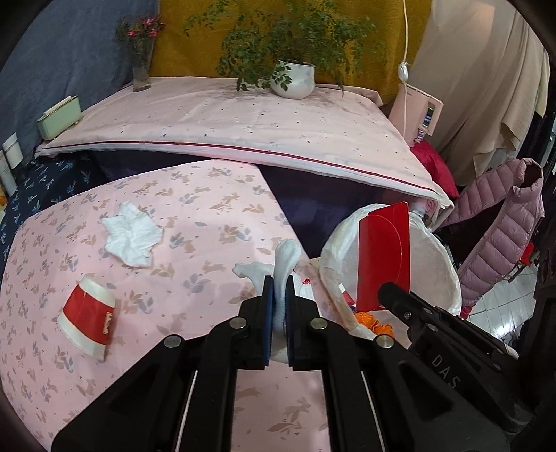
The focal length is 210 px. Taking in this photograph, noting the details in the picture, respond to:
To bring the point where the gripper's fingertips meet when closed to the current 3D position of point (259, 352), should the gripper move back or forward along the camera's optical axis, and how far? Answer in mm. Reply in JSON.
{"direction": "back", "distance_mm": 63}

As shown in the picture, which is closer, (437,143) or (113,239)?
(113,239)

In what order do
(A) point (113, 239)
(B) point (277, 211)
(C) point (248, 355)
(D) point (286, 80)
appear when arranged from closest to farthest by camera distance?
(C) point (248, 355), (A) point (113, 239), (B) point (277, 211), (D) point (286, 80)

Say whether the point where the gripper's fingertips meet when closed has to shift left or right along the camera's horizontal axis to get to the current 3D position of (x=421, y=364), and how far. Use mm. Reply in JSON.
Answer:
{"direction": "right", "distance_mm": 50}

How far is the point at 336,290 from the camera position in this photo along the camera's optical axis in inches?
9.26

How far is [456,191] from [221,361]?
3.355ft

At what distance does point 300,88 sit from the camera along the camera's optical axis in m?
0.619

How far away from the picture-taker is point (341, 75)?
739 mm

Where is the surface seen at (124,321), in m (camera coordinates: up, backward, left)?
(-0.115, -0.188, 0.184)

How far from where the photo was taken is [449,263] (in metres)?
0.280

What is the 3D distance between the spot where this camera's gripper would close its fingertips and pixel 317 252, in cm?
76.6

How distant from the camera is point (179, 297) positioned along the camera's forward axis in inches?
8.82

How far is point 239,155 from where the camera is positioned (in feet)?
1.330

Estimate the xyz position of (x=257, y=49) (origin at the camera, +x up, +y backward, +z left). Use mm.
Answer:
(541, -490, 66)

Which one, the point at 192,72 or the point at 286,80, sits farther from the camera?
the point at 192,72

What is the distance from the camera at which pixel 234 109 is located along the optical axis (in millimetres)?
532

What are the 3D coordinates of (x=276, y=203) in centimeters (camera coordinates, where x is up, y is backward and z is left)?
(3.6, -35.3, 0.3)

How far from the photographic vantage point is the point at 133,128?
1.310ft

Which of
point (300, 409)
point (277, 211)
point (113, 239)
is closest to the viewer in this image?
point (300, 409)

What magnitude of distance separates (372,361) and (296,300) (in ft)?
0.145

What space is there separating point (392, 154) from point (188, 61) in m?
1.043

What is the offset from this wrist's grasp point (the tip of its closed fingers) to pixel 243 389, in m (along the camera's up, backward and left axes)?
(-0.131, -0.037, 0.035)

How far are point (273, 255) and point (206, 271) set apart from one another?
0.090 meters

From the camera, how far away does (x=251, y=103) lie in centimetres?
57.6

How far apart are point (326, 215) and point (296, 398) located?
640mm

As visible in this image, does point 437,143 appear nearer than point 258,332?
No

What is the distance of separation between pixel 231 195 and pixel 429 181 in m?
0.449
